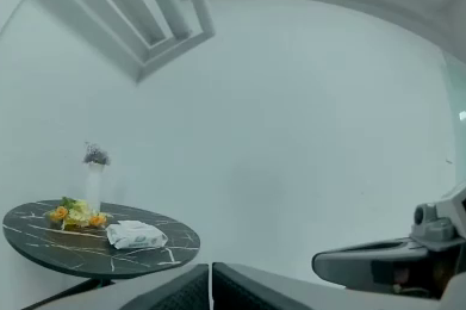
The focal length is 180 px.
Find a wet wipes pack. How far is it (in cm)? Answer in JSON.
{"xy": [136, 233], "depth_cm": 53.5}
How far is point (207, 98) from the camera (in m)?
1.064
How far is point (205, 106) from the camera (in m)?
1.063
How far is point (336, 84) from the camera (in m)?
0.862
